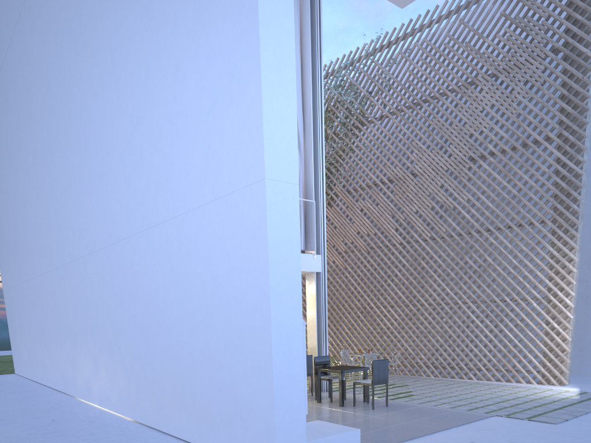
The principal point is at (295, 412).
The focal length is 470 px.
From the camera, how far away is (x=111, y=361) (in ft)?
13.4

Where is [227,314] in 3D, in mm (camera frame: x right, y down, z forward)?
(-361, -519, 2506)

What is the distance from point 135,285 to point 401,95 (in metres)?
4.40

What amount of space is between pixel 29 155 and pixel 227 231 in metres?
4.36

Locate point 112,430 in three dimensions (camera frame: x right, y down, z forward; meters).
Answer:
(-1.37, 0.14, 3.55)

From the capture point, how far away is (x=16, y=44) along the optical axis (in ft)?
16.5

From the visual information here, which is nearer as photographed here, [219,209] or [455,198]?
[219,209]

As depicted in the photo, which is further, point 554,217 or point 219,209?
point 554,217

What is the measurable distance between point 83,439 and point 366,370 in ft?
7.85

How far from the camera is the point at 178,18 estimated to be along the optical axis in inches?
96.8

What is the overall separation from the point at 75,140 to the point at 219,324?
8.90 feet

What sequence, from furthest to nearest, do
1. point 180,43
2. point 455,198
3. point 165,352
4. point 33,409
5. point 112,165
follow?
point 455,198 > point 33,409 > point 112,165 > point 165,352 > point 180,43

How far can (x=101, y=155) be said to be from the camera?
357 centimetres

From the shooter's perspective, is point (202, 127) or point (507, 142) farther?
point (507, 142)

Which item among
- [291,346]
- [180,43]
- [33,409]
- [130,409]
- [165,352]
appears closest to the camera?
[291,346]

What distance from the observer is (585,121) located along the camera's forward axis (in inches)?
175

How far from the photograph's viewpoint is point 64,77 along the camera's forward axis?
3968mm

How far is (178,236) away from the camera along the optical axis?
2.81 metres

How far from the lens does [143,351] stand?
3491 millimetres

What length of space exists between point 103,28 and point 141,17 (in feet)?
2.23

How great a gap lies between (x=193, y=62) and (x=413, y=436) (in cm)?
240

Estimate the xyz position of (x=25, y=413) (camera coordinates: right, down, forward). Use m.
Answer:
(-2.50, 0.01, 4.39)

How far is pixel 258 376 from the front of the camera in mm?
2357
